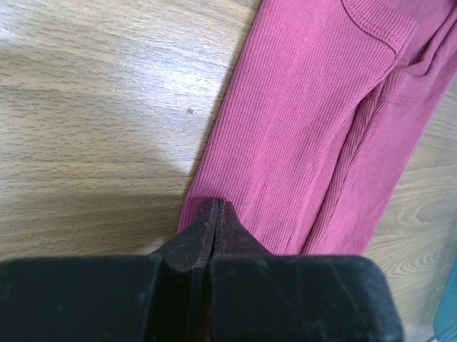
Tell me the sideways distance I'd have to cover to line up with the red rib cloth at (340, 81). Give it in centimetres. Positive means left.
-7.3
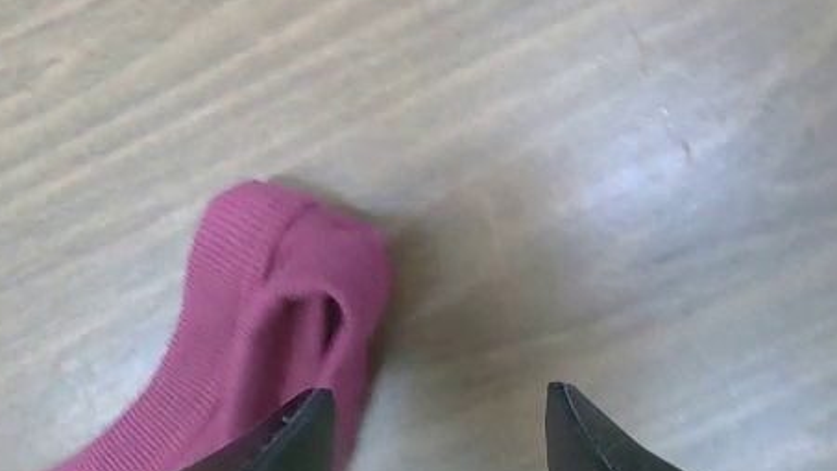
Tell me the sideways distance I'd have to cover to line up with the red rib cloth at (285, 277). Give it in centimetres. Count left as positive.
+3.7
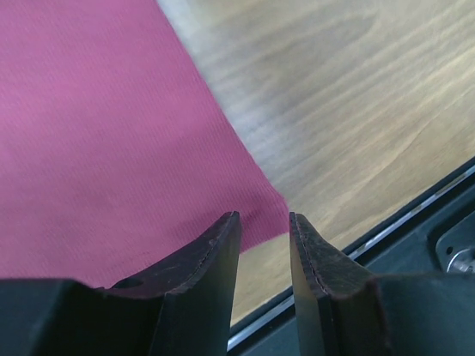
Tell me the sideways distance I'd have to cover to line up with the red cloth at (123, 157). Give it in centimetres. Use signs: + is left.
+6.4
